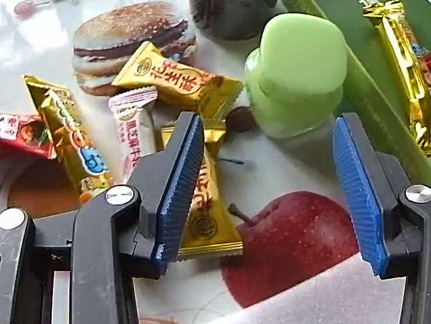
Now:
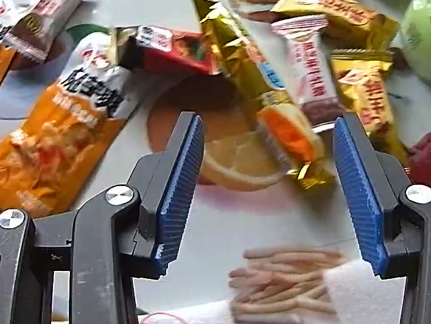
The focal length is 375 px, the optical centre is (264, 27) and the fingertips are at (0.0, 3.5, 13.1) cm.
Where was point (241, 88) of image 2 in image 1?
[70, 172]
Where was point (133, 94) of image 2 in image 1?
out of view
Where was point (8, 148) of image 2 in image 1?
out of view
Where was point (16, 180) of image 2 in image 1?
out of view
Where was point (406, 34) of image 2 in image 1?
[248, 94]
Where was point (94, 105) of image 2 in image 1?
out of view
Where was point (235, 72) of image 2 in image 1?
[62, 158]
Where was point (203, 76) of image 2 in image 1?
[44, 160]
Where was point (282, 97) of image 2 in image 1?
[96, 183]
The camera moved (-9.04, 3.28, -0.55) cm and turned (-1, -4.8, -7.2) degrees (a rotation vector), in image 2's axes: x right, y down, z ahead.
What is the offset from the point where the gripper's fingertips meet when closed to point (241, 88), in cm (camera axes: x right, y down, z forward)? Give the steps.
Same point in image 1: (70, 172)
Lens distortion: too large to triangulate
Depth by eye ~ 19.2 cm
Right of the camera = (x - centre x) * depth / focal length = (241 - 264) * 19.2 / 375 = -1.2 cm
Down from the camera = (y - centre y) * depth / focal length = (88 - 27) * 19.2 / 375 = 3.1 cm
Offset = (right, down, depth) - fingertips = (-1.2, 3.1, 19.2) - (0.0, 3.5, 13.1) = (-1.2, -0.4, 6.1) cm
Between the fingers? no
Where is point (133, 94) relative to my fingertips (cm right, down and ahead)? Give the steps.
Same point in image 1: out of view, so can't triangulate
Depth by eye ~ 19.6 cm
Right of the camera ~ -7.2 cm
Down from the camera ~ 3.7 cm
Offset = (right, down, depth) - fingertips = (-7.2, 3.7, 19.6) - (0.0, 3.5, 13.1) = (-7.2, 0.2, 6.5) cm
Between the fingers? no
